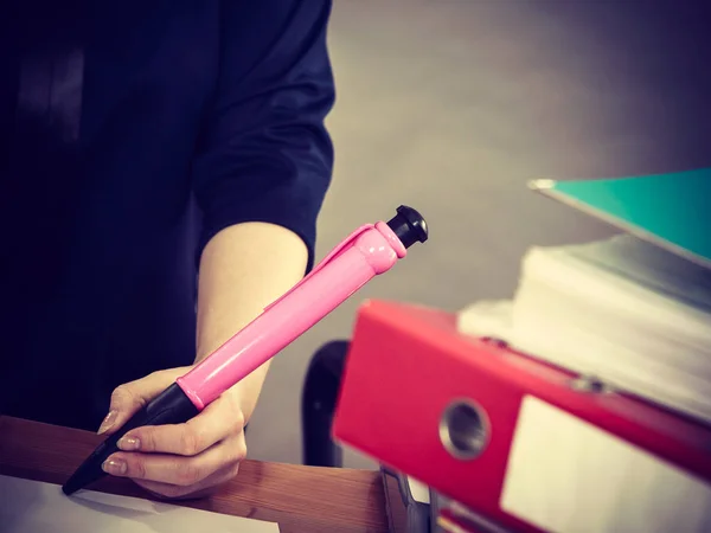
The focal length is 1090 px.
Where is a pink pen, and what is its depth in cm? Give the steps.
Location: (271, 331)
Edge pixels: (62, 487), (421, 217)
Size in pixels = √((421 − 62)² + (487 − 217)²) = 449 px
Actual size ≈ 28.0 cm
Distance = focal length × actual size ÷ size in pixels = 1090 × 28.0 ÷ 449 = 68.0 cm
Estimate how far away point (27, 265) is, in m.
0.983
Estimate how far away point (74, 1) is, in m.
0.941
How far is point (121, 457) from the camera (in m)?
0.722
